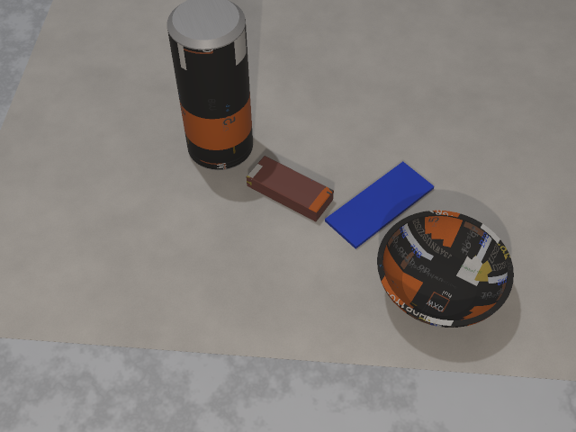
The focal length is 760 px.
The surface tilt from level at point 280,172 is 0 degrees.
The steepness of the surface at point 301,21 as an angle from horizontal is 0 degrees.
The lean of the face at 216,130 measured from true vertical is 0 degrees.
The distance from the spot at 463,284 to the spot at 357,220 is 9.2 centimetres.
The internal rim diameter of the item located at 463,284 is 8.4 centimetres.
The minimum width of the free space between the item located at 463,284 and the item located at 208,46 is 13.6 centimetres.
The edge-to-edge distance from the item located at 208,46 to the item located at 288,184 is 1.4 centimetres.
